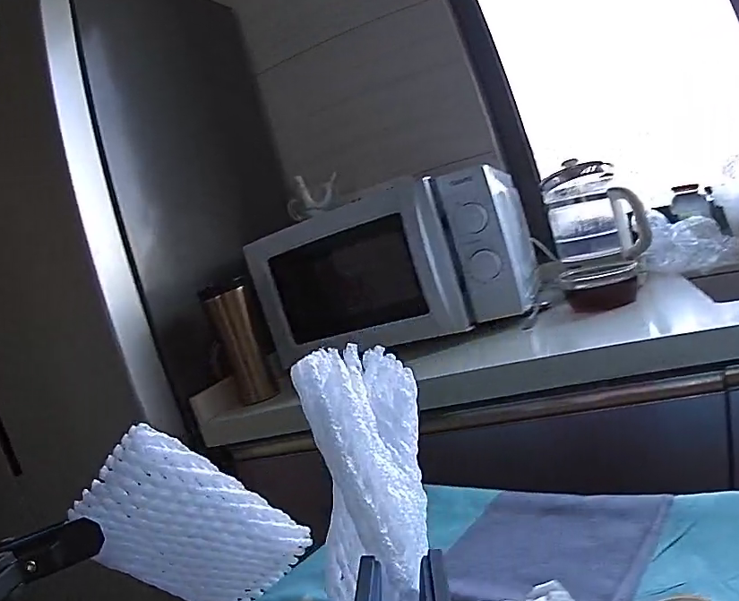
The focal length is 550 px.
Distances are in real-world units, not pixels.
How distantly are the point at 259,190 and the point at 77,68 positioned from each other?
0.519 metres

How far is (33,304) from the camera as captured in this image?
0.826 metres

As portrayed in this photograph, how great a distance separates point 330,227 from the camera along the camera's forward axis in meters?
0.905

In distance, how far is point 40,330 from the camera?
828 mm

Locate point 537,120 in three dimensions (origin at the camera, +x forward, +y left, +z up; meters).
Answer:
(1.230, -0.386, 0.447)

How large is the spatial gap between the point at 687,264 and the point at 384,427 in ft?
3.133

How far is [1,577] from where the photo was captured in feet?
0.545

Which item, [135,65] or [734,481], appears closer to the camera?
[734,481]

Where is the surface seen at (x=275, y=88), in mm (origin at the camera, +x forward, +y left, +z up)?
(1307, 234, 545)

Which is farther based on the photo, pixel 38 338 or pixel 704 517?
pixel 38 338

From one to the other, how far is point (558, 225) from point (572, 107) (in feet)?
1.233

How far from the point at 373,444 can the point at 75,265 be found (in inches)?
30.69

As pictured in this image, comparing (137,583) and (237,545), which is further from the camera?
(137,583)

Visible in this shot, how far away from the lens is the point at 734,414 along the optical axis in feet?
1.754

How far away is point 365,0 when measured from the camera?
46.91 inches

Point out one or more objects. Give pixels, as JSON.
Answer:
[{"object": "flared white foam net", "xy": [369, 462]}]

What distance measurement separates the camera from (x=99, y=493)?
0.216 m

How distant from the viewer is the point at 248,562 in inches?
9.97
